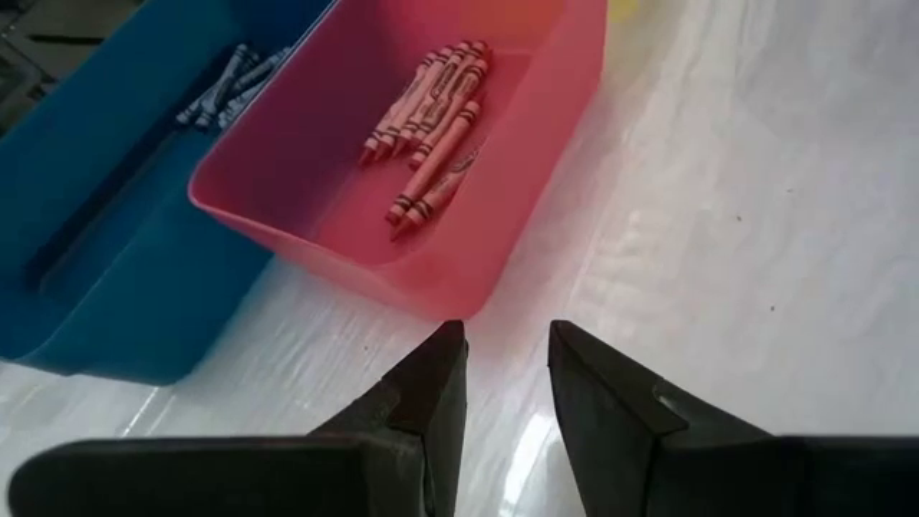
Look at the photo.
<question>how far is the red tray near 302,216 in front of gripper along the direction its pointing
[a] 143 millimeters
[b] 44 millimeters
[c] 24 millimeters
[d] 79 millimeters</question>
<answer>a</answer>
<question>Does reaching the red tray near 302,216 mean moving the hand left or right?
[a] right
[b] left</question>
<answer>b</answer>
